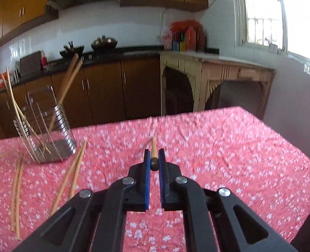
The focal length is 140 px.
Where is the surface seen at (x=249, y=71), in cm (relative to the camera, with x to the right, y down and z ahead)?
(60.5, -33.8, 69.4)

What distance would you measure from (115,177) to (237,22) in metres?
1.677

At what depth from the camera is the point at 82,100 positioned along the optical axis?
4.149ft

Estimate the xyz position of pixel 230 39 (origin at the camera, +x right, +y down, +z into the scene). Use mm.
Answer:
(829, -927, 1143)

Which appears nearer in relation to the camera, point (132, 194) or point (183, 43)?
point (132, 194)

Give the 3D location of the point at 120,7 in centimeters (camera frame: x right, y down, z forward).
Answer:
(-44.3, -150.7, 126.6)

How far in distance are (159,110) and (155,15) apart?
1312 mm

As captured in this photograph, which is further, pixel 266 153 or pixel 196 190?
pixel 266 153

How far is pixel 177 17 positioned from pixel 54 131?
6.797 feet

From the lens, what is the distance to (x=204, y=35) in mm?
1450

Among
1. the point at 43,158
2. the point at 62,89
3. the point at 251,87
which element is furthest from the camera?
the point at 251,87

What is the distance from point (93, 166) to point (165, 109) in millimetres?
1211

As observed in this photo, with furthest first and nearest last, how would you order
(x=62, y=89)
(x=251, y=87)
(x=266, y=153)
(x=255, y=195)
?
(x=251, y=87), (x=266, y=153), (x=62, y=89), (x=255, y=195)

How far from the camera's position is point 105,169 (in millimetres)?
269

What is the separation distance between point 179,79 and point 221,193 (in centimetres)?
144.5

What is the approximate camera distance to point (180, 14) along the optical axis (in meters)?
1.498

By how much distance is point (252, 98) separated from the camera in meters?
1.092

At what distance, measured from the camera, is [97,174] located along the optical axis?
25.6 cm

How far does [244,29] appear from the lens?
99.0 cm

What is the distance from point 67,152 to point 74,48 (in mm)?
1341

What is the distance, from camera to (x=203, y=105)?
0.747 metres

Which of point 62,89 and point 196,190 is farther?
point 62,89

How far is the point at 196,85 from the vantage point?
711 millimetres
